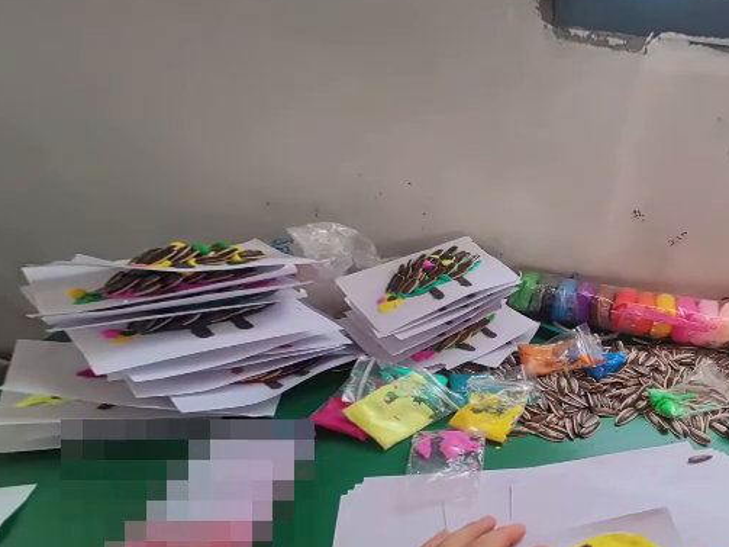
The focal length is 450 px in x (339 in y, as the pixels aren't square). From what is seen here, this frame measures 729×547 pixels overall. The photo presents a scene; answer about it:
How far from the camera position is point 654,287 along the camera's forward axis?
1.619ft

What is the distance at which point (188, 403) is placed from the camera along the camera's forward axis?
388 mm

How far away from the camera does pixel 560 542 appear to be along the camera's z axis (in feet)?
0.75

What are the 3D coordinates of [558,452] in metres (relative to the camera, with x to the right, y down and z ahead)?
(0.138, 0.181, 0.308)

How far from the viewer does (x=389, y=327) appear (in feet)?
1.38

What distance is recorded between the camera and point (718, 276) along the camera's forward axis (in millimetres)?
460

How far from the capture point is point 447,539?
0.805 ft

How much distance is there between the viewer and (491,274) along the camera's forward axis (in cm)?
43.5

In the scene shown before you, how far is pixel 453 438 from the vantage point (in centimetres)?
33.8

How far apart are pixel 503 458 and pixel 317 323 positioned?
23.0cm

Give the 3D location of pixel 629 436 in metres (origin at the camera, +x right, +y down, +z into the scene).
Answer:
(0.205, 0.171, 0.307)

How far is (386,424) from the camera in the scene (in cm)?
36.4

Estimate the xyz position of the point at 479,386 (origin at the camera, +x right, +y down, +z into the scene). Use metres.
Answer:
(0.088, 0.122, 0.378)
